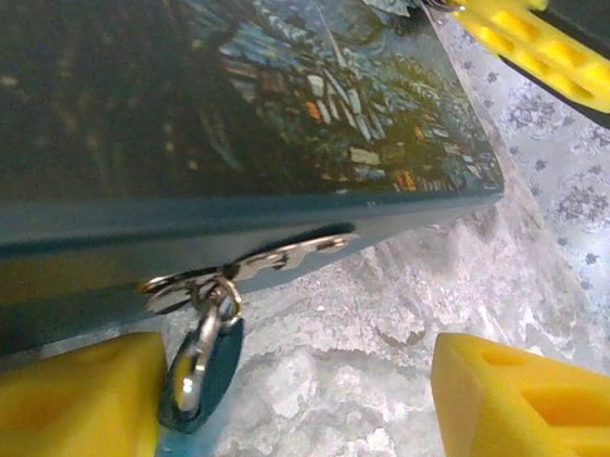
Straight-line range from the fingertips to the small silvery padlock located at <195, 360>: 2.2 cm.
